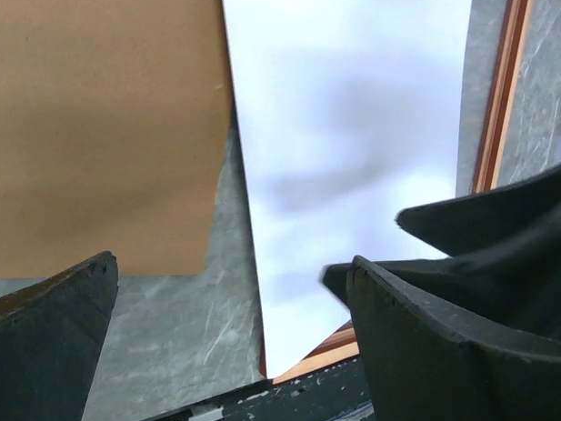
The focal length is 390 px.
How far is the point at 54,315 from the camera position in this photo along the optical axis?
95mm

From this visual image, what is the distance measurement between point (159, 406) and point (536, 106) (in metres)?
0.622

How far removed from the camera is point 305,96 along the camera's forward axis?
298mm

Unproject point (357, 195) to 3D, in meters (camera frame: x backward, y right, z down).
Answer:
(-0.361, 0.069, -0.013)

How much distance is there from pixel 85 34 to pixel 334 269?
174 millimetres

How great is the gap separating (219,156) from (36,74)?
0.371 ft

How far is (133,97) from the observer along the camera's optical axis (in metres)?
0.213

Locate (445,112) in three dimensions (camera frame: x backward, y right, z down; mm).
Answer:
(-428, 172, -103)

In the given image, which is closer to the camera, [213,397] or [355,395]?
[213,397]

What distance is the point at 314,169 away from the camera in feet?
1.047

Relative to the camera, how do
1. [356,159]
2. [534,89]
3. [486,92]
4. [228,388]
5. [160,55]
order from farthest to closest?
1. [534,89]
2. [486,92]
3. [356,159]
4. [228,388]
5. [160,55]

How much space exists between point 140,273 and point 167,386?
91 millimetres

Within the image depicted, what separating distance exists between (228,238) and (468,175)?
1.133 feet

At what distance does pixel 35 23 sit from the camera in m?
0.176

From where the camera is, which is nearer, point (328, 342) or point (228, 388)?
point (228, 388)

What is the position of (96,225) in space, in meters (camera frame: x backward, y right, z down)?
(-0.212, -0.104, 0.009)

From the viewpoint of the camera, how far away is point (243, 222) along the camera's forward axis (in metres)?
0.283

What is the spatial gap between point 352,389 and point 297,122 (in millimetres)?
288

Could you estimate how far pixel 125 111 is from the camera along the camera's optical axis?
21.1 cm

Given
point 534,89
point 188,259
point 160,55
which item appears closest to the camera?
point 160,55

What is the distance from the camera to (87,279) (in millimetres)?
116

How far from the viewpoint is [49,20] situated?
180 mm

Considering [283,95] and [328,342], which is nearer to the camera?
[283,95]
